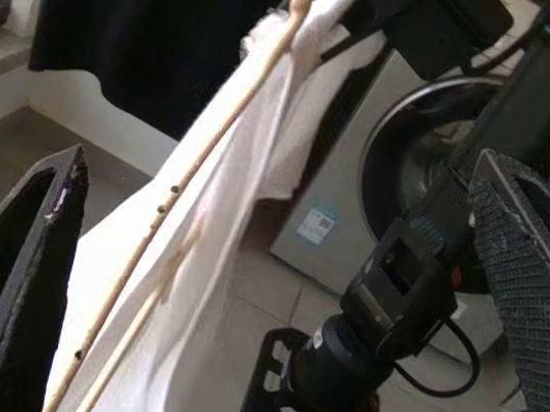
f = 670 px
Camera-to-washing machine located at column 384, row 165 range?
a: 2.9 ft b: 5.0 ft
b
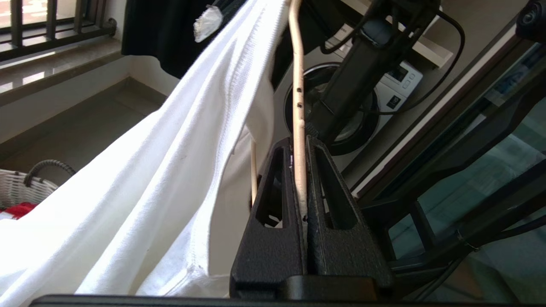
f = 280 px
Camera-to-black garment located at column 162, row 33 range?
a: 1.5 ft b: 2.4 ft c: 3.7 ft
b
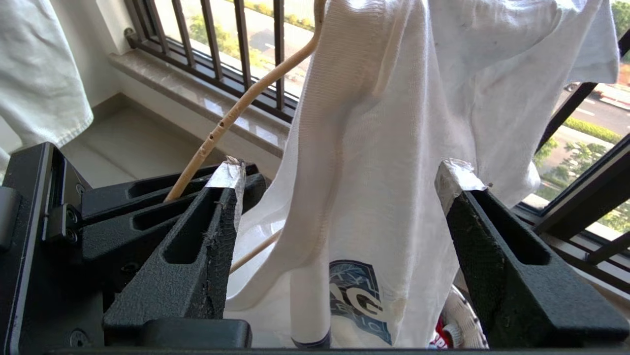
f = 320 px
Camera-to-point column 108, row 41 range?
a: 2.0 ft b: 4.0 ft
b
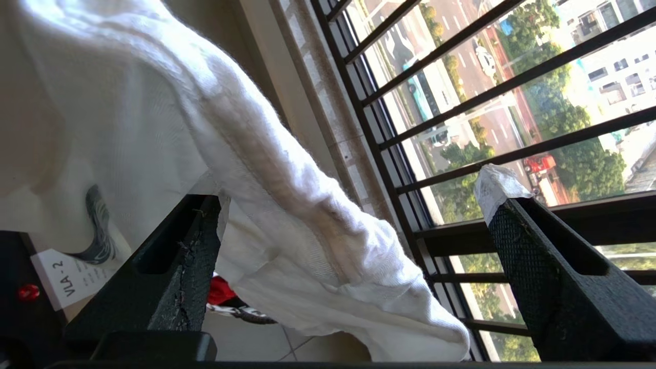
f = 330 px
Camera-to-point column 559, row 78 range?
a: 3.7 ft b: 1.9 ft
b
